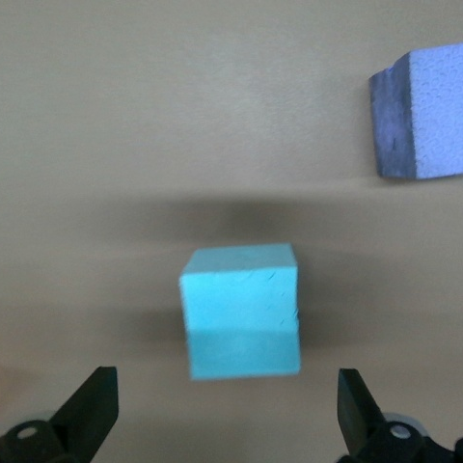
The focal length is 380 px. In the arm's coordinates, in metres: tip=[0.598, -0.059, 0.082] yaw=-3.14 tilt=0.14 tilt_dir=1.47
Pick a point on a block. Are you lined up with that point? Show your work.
Block: at (242, 310)
Going straight down, the gripper lands at: (234, 338)
Offset right in the image: about 0.004 m
Offset up in the image: about 0.016 m
Image right, in the arm's axes = (cos(yaw), sin(yaw)) = (cos(-3.14), sin(-3.14)) = (-1.000, -0.002)
Image up, in the arm's axes = (-sin(yaw), cos(yaw)) = (0.002, -1.000)
Move = offset right * image right + offset up * image up = 0.004 * (-1.000, -0.002) + 0.016 * (0.002, -1.000) = (-0.004, -0.016) m
Target = tip + move = (0.598, -0.059) + (-0.004, -0.016) = (0.594, -0.075) m
Length of the move = sqrt((-0.004)^2 + (-0.016)^2) = 0.016 m
Lined up (within 0.02 m)? 0.016 < 0.02, so yes
